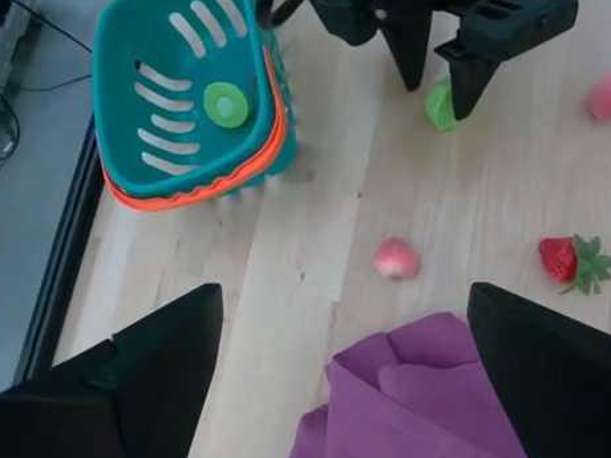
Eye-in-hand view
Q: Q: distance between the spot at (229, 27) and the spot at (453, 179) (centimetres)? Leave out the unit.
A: 28.5
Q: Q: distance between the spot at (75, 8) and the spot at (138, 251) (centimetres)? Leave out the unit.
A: 212.6
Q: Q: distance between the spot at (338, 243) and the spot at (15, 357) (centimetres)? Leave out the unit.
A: 185.5
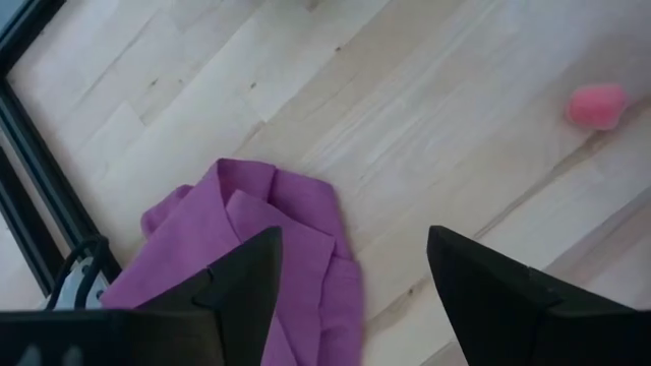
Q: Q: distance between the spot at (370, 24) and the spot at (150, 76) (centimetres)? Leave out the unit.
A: 23.3
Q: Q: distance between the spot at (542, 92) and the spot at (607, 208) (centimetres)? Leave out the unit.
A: 9.3
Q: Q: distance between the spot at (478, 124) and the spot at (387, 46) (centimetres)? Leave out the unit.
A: 9.9
